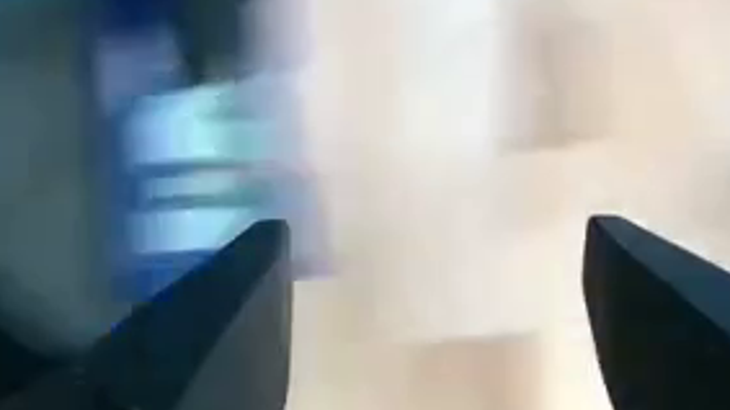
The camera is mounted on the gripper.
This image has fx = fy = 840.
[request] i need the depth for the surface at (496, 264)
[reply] The camera is 0.30 m from the surface at (496, 264).
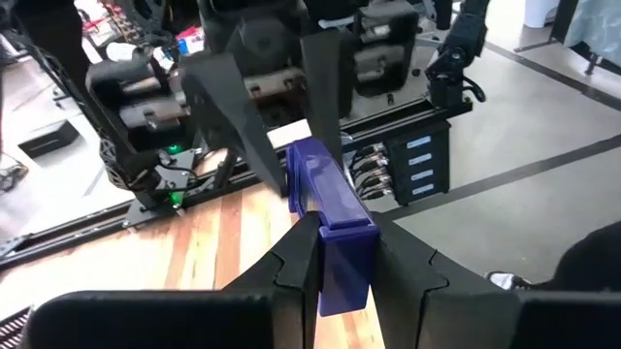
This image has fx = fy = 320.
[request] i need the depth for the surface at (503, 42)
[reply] The camera is 2.71 m from the surface at (503, 42).
